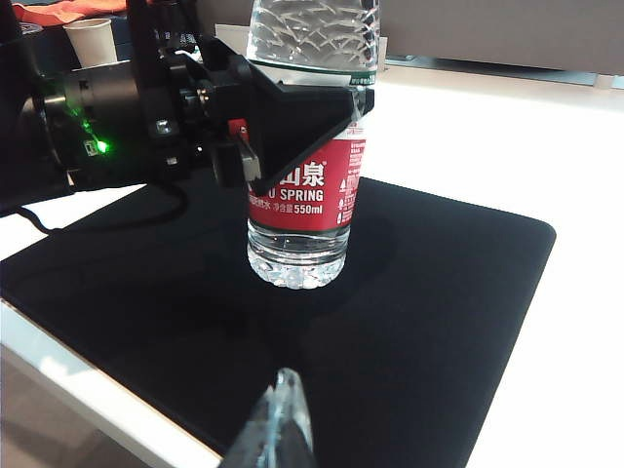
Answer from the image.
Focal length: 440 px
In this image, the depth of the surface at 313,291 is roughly twelve inches.
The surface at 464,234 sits fourteen inches from the camera.
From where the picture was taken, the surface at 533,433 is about nine inches away.
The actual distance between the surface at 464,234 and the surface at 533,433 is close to seven inches.
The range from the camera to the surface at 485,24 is twenty-six inches.
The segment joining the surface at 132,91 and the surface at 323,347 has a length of seven inches.
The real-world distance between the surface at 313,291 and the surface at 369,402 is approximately four inches.
